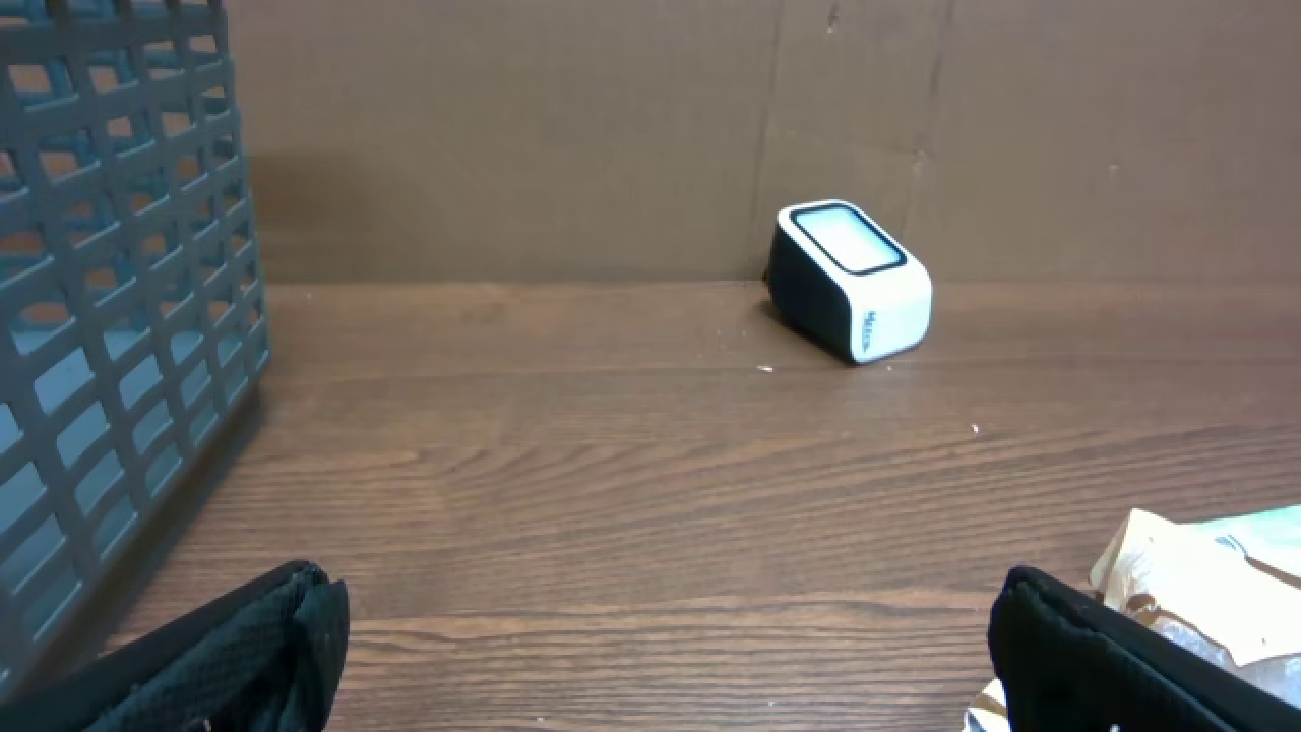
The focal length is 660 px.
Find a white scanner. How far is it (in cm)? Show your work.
Location: (852, 279)
Edges: (774, 223), (913, 346)
Size in pixels = √((913 − 774)² + (346 − 223)²) = 186 px
Actual size ≈ 14.3 cm
Depth = focal length × actual size ÷ size in pixels = 660 × 14.3 ÷ 186 = 50.7 cm
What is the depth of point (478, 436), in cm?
40.5
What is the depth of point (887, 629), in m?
0.29
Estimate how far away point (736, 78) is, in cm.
54.4
